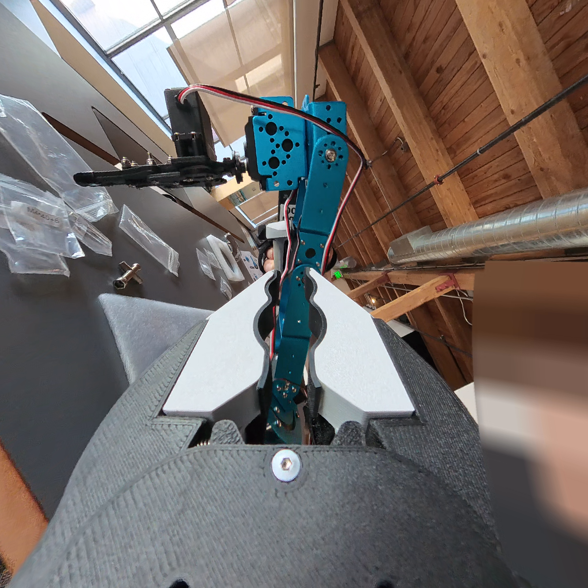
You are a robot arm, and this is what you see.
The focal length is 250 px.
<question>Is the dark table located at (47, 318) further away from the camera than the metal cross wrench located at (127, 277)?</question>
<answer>no</answer>
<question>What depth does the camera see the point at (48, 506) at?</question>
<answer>roughly 0.117 meters</answer>
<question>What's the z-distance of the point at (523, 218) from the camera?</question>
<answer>roughly 1.760 meters</answer>
